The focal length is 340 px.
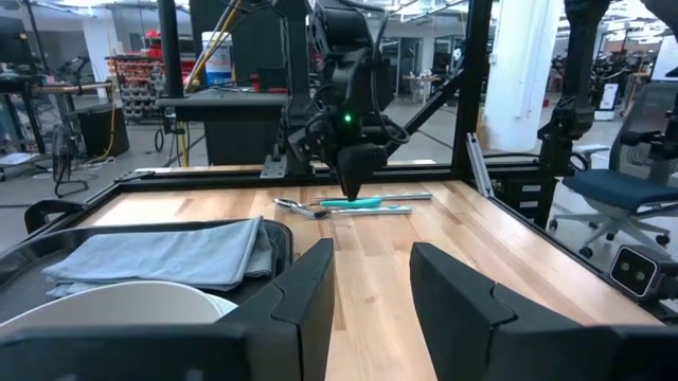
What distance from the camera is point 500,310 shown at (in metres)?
0.06

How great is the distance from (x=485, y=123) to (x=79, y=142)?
3.99 metres

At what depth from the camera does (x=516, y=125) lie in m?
3.41

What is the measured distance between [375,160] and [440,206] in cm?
19.3

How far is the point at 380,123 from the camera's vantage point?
0.46 meters

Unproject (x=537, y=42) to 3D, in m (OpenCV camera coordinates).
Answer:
(1.812, -1.397, 3.142)

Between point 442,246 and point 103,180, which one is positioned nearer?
point 442,246

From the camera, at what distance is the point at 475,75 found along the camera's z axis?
0.67 metres

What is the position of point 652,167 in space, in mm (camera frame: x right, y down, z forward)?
(1674, -140, 1830)

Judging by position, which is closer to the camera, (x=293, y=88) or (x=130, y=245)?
(x=130, y=245)

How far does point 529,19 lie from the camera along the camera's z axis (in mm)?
3101

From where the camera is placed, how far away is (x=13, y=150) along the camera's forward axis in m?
3.20

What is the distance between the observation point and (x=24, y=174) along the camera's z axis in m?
2.93

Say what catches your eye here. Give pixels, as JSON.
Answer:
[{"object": "cutlery", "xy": [350, 203]}]

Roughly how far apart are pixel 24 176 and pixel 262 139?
2547mm

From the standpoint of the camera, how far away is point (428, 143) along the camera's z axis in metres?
3.43

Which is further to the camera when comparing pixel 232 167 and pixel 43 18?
pixel 43 18

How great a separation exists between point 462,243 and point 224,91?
3.053ft
